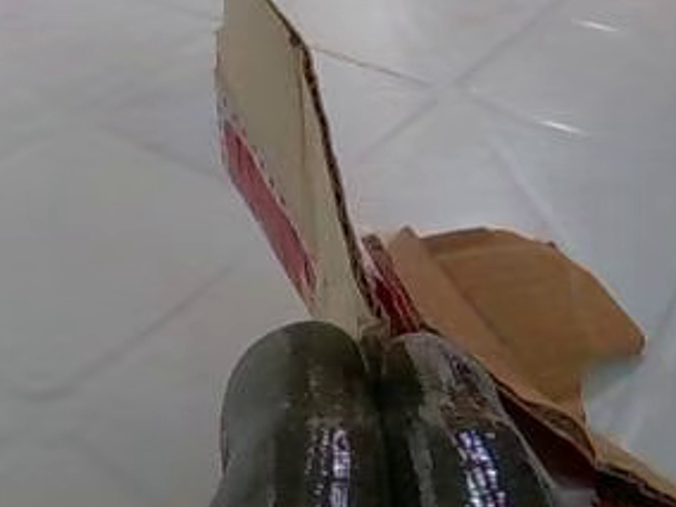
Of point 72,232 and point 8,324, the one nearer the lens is point 8,324.
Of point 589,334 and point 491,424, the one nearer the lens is point 491,424.
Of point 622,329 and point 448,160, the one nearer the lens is point 622,329.
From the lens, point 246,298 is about 24.2 cm away.
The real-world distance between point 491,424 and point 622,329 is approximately 15.4 cm.
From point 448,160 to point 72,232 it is 12.0 cm.
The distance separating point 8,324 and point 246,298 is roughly 5.8 cm.
